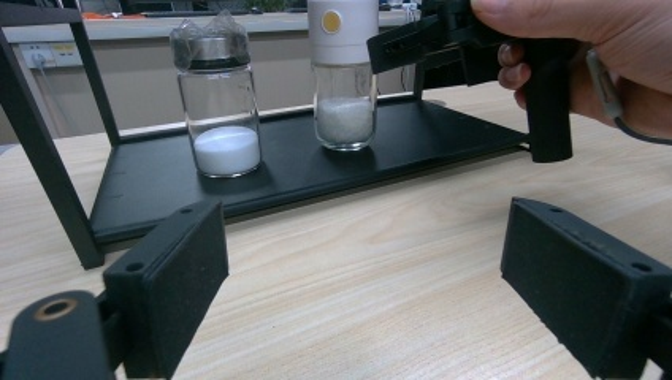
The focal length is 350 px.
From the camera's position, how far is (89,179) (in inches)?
12.24

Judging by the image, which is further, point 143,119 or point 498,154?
point 143,119

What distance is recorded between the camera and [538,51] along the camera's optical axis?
0.681ft

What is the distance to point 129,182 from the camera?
276mm

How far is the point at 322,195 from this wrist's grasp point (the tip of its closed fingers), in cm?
16.1

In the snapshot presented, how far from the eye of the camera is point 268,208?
0.806 feet

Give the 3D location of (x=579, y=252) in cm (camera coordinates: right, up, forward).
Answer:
(4.9, -1.3, 6.9)

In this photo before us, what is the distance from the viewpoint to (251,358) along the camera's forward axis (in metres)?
0.147

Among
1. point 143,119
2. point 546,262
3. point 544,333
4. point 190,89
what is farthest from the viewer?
point 143,119

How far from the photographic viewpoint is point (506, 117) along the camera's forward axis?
460mm

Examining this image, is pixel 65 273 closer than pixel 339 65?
Yes

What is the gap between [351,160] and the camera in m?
0.312

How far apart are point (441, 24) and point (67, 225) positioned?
0.231 meters

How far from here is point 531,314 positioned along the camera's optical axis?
0.165 m

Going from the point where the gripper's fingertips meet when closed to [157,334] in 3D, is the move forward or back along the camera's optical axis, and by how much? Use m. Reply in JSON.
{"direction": "back", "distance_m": 0.050}

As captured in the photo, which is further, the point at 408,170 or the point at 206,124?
the point at 408,170

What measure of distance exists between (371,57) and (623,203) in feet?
0.710

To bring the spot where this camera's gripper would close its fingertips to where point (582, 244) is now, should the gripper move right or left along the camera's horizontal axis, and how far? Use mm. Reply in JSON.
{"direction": "right", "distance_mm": 40}

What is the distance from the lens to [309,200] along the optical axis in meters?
0.268

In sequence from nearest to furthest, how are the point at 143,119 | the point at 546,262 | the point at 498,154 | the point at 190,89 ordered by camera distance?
the point at 546,262
the point at 190,89
the point at 498,154
the point at 143,119

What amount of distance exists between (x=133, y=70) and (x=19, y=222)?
4.523ft

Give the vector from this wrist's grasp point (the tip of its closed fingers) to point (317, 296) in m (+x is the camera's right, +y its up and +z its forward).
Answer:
(-0.019, -0.048, 0.065)

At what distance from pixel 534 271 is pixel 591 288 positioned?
1.6cm

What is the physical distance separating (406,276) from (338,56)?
0.599 feet

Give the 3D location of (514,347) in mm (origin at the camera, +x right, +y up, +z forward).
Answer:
(78, -69, 149)

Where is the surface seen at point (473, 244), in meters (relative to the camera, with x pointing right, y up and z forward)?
(0.086, -0.034, 0.215)

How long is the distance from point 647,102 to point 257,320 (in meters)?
0.224
